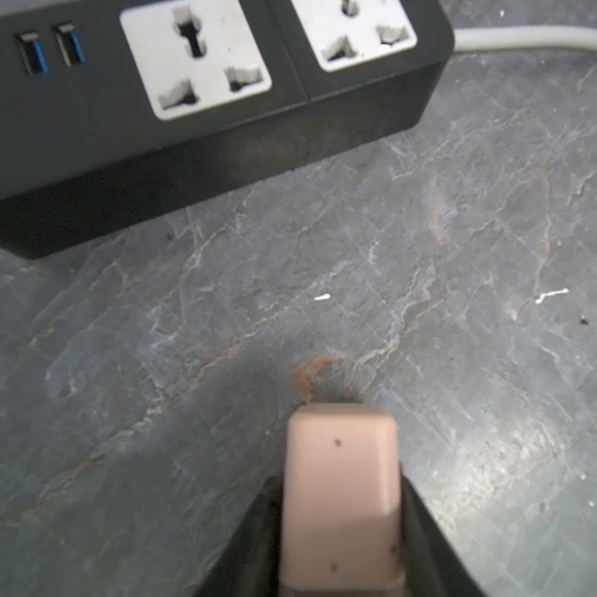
Is the tool tip left of the black power strip at (149, 103)?
Answer: no
How far must the fingertips go to be at the pink plug adapter at (341, 465), in cm?
Answer: around 2.5 centimeters
How far do you have to raise or lower the gripper, in its own frame, to point straight at the black power strip at (149, 103), in cm?
Answer: up: 9.2 centimeters
From the camera, how far is the black power strip at (149, 103), in cm?
Answer: around 9.2 centimeters
